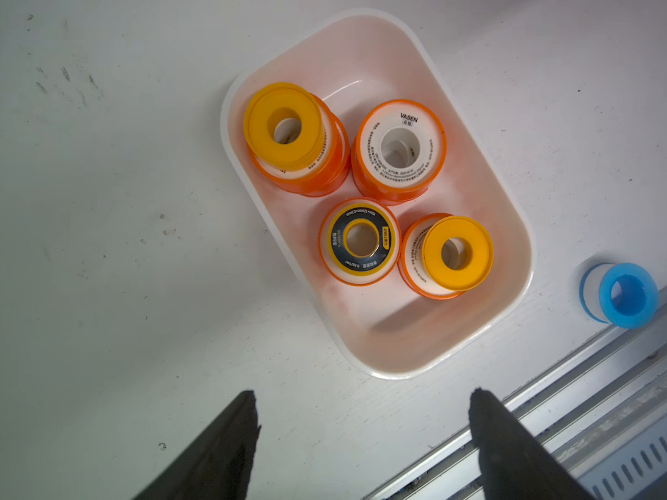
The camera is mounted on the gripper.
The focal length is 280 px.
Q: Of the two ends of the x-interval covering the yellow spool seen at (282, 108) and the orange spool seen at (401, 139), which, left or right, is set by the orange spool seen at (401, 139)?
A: Right.
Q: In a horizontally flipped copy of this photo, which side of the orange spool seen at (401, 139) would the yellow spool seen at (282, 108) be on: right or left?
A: Right.
